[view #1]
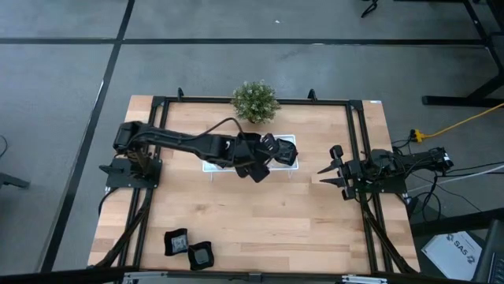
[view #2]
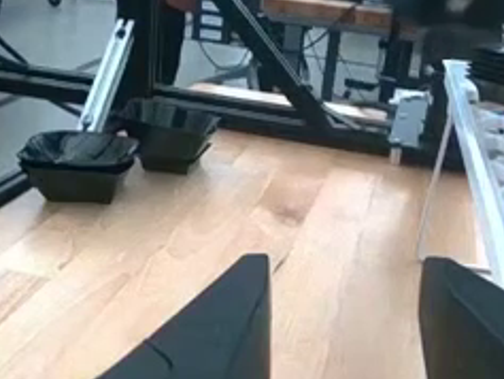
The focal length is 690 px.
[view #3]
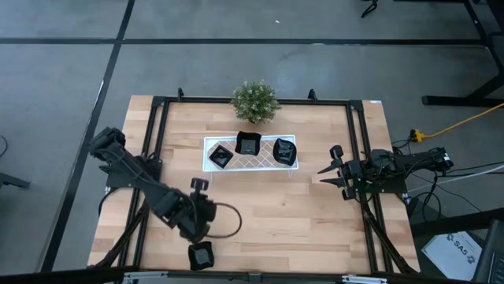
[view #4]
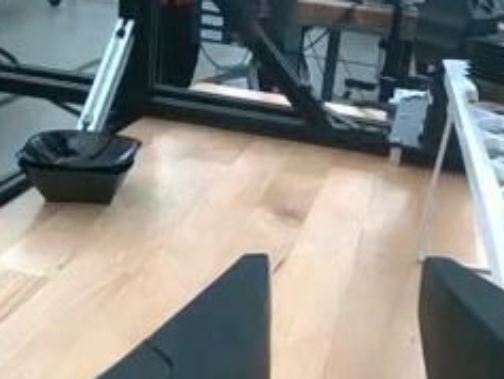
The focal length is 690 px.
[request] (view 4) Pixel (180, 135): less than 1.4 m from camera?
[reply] yes
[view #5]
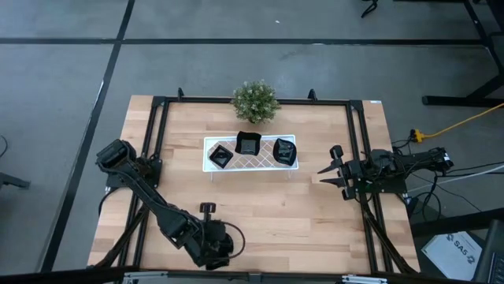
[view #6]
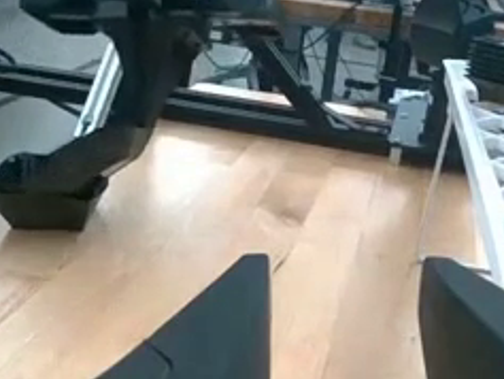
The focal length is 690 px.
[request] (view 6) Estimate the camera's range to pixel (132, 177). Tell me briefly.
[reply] Around 0.638 m.
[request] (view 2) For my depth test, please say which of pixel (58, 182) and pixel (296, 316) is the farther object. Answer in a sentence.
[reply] That would be pixel (58, 182).
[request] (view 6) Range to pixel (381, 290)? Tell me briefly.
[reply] 0.484 m or so.
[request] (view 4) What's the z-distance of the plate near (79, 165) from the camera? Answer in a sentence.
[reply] The depth is 0.562 m.
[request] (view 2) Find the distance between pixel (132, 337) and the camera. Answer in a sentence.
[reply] I'd say 0.407 m.
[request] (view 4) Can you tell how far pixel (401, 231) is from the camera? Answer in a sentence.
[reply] That's 0.583 m.
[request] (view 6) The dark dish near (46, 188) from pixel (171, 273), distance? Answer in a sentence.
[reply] My estimate is 0.124 m.
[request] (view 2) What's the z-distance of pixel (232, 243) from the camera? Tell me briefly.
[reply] About 0.531 m from the camera.
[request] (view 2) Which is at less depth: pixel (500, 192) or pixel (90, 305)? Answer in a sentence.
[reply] Pretty sure it's pixel (500, 192).
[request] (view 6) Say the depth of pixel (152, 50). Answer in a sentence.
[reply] The depth is 0.476 m.
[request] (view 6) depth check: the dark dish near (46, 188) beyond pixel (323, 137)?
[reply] no
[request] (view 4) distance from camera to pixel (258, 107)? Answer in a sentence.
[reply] The depth is 0.816 m.
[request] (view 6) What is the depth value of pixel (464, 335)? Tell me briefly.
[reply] About 0.085 m from the camera.
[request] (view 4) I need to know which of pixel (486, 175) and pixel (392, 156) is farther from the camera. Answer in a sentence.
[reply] Pixel (392, 156) is the more distant one.
